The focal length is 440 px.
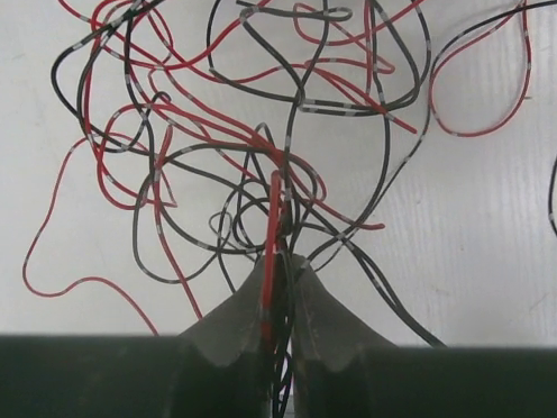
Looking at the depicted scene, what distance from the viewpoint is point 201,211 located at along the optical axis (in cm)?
27.6

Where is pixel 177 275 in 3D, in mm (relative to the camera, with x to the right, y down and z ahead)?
(-70, 47, 306)

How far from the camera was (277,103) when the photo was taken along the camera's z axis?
23.6 cm

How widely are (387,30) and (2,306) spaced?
1.271 feet

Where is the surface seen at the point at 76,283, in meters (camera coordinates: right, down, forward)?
(-0.159, 0.059, 0.345)

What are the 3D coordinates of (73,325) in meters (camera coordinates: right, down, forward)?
(-0.172, 0.098, 0.366)

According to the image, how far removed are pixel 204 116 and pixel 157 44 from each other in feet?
0.153

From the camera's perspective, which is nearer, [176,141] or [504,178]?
[504,178]

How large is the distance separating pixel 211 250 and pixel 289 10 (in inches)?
5.93

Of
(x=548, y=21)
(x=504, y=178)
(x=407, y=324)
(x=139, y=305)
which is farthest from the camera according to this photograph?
(x=139, y=305)

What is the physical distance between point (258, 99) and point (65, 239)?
7.63 inches

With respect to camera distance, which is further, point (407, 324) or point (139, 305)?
point (139, 305)

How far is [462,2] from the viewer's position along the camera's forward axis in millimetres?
193

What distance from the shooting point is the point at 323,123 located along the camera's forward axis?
0.764 ft

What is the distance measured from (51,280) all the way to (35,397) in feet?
1.195

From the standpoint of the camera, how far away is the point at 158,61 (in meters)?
0.248

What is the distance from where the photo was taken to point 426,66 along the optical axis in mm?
207

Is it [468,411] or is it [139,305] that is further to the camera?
[139,305]

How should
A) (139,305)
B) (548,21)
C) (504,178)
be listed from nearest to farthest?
1. (548,21)
2. (504,178)
3. (139,305)

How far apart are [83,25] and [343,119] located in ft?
0.532

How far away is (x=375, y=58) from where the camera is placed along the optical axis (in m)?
0.213

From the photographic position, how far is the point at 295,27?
0.721ft

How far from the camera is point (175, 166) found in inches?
10.62
